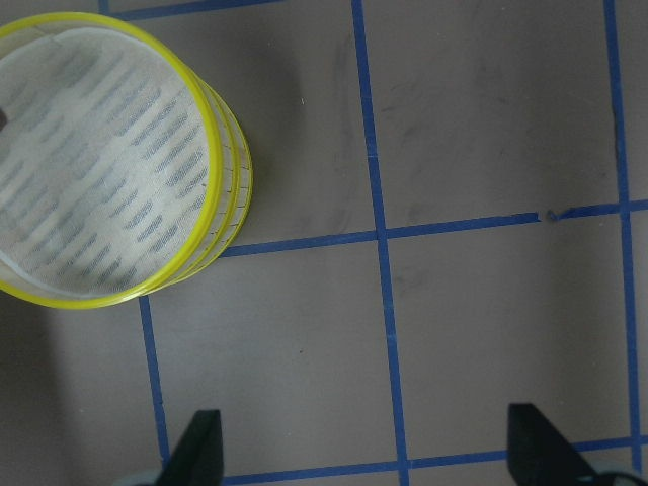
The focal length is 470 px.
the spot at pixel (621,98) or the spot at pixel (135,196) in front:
The spot at pixel (135,196)
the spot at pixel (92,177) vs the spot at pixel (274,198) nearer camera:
The spot at pixel (92,177)
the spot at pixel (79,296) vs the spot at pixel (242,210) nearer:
The spot at pixel (79,296)
